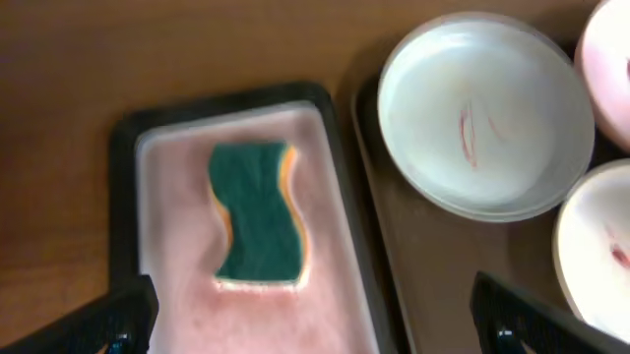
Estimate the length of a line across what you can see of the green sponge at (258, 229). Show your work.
True size ≈ 11.0 cm
Edges: (253, 143), (262, 283)
Size in the image = √((262 - 253)² + (283 - 143)²) = 140 px
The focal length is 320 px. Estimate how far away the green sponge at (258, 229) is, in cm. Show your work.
Distance = focal length · true size / size in the image = 320 · 11.0 / 140 = 25.1 cm
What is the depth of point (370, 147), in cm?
29.7
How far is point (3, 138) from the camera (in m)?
0.308
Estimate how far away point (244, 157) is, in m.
0.262
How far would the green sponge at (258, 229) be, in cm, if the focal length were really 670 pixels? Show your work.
Distance = focal length · true size / size in the image = 670 · 11.0 / 140 = 52.6 cm
